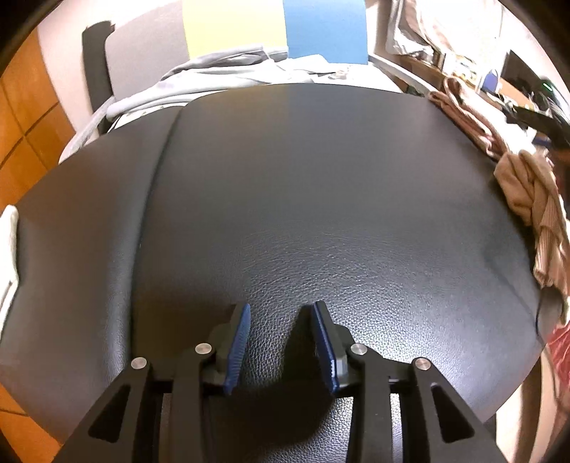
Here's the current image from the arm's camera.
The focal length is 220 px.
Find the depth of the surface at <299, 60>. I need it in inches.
23.8 in
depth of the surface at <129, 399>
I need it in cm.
4.6 cm
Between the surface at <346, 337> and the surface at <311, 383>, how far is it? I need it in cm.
5.0 cm
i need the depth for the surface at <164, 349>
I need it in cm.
12.4 cm
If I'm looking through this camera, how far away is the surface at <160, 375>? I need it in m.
0.064 m
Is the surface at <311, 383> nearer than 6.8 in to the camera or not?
yes
